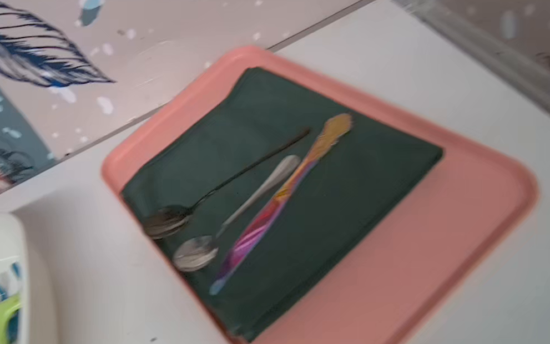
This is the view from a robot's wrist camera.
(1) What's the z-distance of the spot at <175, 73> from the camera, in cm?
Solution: 57.0 cm
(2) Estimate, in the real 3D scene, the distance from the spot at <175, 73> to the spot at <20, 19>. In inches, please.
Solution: 8.8 in
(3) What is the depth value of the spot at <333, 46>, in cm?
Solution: 53.1 cm
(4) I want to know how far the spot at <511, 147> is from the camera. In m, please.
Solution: 0.387 m
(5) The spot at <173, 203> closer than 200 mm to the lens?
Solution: no
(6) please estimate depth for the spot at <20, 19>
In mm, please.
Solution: 437 mm
